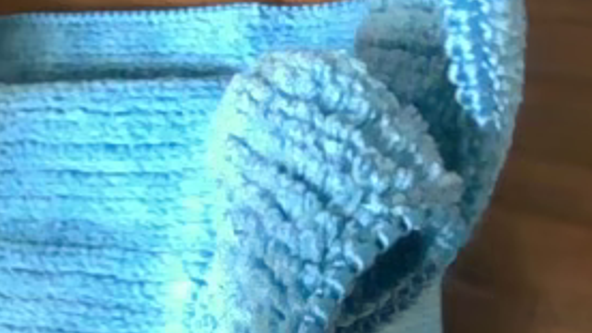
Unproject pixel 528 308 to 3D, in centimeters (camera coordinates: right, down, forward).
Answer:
(5.5, 3.3, 16.6)

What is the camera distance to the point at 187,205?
7.18 inches

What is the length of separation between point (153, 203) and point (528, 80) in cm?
10.1

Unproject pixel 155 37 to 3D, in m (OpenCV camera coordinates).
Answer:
(-0.041, -0.038, 0.202)

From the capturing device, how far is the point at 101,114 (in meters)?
0.188

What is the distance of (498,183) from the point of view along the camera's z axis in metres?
0.172

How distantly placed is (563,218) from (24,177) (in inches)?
5.63

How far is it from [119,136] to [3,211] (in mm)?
43

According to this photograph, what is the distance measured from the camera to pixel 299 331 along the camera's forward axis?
8.3 centimetres

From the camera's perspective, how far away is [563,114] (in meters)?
0.170

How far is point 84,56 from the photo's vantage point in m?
0.208

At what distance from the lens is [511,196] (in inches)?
6.73

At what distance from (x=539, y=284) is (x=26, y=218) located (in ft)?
0.449

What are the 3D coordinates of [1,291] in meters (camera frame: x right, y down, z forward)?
(-0.083, 0.035, 0.195)

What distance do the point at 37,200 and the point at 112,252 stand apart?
0.090ft

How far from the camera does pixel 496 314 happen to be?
168 millimetres

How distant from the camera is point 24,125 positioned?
0.638 ft

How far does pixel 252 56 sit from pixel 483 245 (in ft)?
0.259
